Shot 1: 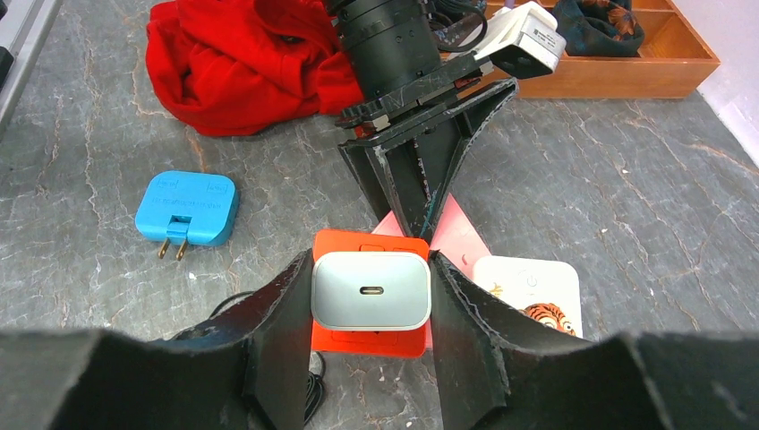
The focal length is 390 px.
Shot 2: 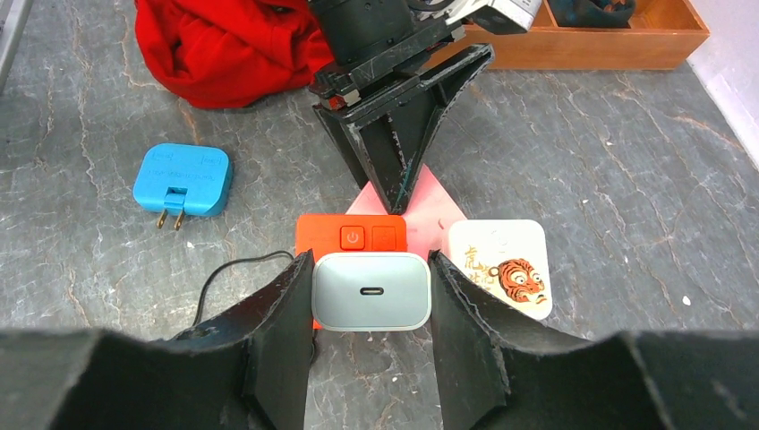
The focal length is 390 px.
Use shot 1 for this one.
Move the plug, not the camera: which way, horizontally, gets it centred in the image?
Right.

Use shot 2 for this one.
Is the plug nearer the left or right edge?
Left.

